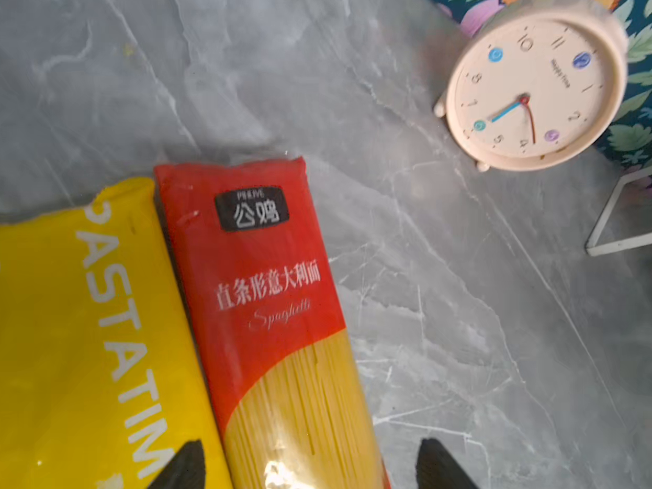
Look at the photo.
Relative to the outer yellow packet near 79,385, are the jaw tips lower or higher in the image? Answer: Lower.
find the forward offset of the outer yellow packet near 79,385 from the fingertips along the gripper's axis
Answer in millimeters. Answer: 44 millimetres.
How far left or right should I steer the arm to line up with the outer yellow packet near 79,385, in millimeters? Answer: 93 millimetres to the left.
